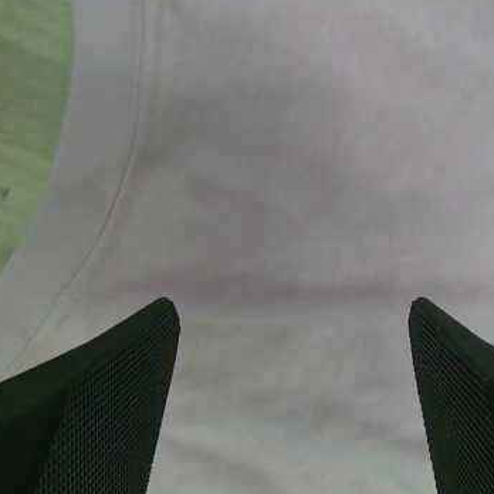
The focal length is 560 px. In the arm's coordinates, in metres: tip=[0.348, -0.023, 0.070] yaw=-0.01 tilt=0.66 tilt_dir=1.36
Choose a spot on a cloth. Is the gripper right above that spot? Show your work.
Cloth: pixel (348, 107)
Going straight down, the gripper lands at: (274, 251)
Error right in the image ~ 0.026 m
Error up in the image ~ 0.052 m
Image right, in the arm's axes = (cos(yaw), sin(yaw)) = (cos(-0.01), sin(-0.01)) = (1.000, -0.010)
Image up, in the arm's axes = (-sin(yaw), cos(yaw)) = (0.010, 1.000)
Move = error right * image right + error up * image up = 0.026 * (1.000, -0.010) + 0.052 * (0.010, 1.000) = (0.027, 0.052) m
Goal = tip + move = (0.348, -0.023) + (0.027, 0.052) = (0.375, 0.029) m
Length of the move = sqrt(0.027**2 + 0.052**2) = 0.059 m
Lined up (within 0.02 m)? 0.059 >= 0.02, so no
